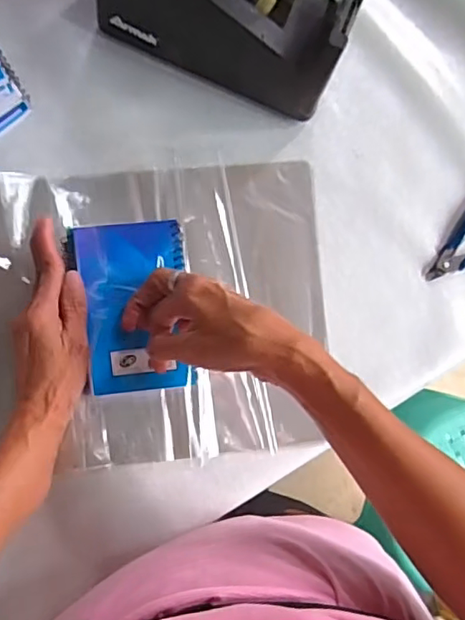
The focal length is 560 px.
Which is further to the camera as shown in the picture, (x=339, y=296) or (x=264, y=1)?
(x=339, y=296)

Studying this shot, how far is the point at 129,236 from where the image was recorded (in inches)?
17.81

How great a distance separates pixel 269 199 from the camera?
0.538 m

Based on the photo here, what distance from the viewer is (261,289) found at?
53.7 cm

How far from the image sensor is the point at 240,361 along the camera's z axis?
0.354 meters

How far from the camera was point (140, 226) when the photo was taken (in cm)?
45.7

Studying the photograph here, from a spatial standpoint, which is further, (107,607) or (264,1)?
(264,1)

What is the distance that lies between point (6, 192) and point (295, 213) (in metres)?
0.254

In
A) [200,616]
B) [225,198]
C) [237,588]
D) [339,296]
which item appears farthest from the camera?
[339,296]

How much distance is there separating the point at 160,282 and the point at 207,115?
0.657ft

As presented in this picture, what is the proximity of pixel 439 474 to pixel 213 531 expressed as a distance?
6.39 inches

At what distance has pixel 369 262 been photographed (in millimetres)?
552

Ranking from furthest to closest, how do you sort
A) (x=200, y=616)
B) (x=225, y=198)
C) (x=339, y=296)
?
1. (x=339, y=296)
2. (x=225, y=198)
3. (x=200, y=616)

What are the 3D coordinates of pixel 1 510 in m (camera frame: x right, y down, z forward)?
(-0.151, 0.130, 0.339)

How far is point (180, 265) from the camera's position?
45.7cm

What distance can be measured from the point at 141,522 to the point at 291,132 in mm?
381

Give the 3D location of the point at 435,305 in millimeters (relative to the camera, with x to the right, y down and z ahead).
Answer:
(188, 0, 558)

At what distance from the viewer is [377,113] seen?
58.8 cm

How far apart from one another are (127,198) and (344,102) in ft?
0.728

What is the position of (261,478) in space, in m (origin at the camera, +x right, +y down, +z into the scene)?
(0.026, 0.154, 0.497)

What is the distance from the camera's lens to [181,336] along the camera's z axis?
1.231 feet

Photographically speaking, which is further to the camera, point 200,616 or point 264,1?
point 264,1

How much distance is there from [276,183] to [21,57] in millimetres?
246
